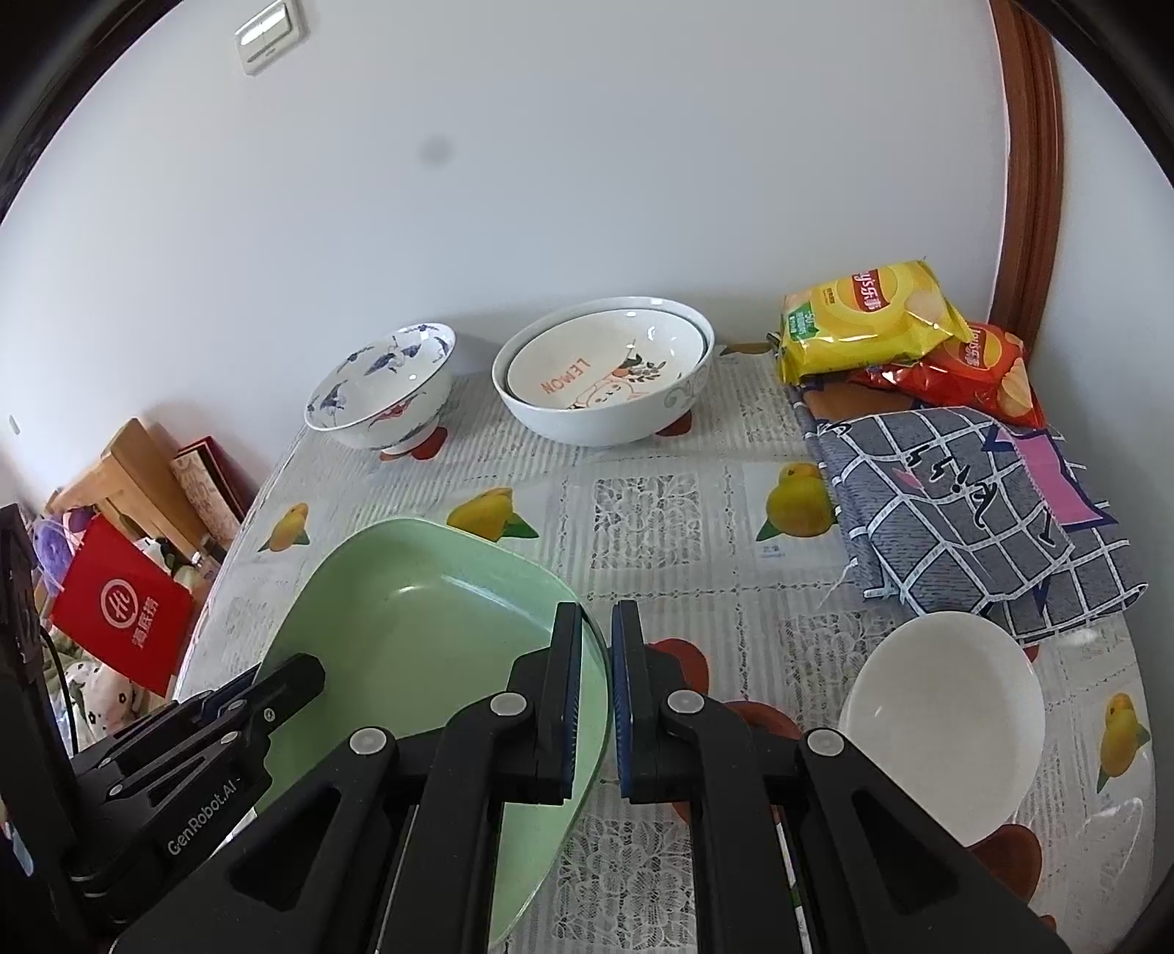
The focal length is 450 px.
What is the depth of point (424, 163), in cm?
34.2
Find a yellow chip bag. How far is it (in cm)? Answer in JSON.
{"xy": [890, 312], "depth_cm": 29.6}
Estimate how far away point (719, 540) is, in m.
0.303
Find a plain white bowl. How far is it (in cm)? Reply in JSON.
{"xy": [625, 422], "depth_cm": 33.1}
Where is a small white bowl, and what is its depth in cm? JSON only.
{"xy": [368, 402], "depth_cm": 47.3}
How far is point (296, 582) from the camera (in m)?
0.354
